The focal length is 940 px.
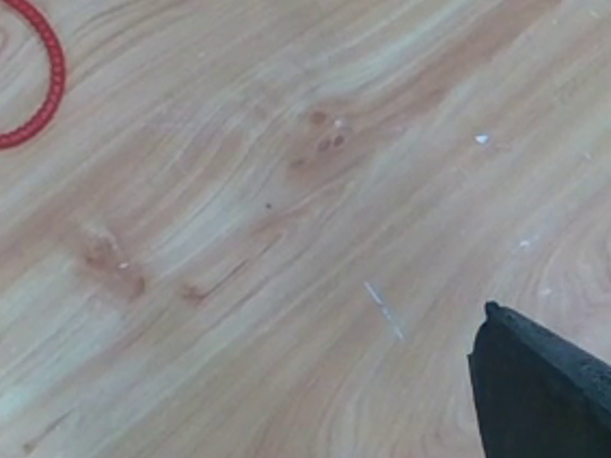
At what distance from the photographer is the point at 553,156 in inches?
13.36

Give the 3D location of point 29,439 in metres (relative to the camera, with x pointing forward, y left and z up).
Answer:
(0.313, 0.095, -0.072)

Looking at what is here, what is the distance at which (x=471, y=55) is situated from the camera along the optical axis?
0.348 meters

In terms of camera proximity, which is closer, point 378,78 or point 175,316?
point 175,316

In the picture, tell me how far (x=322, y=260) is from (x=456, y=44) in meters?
0.095

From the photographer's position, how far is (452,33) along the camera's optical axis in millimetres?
350

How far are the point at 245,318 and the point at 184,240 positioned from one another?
0.115ft

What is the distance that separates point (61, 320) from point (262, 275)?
7.2cm

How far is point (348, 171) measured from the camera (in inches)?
13.25

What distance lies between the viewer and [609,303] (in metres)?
0.328

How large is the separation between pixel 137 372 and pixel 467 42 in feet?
0.554

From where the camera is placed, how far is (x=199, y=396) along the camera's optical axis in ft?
1.042

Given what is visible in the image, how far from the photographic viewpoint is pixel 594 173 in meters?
0.338

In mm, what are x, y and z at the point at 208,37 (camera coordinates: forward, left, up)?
(348, 37, 72)

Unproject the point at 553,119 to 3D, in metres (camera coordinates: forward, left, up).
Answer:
(0.343, -0.087, 0.039)

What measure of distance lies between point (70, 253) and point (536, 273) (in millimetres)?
163

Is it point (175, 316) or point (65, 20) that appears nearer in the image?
point (175, 316)

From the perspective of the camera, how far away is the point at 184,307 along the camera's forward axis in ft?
1.064

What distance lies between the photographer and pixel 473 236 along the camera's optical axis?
13.08 inches

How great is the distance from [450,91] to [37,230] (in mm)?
157
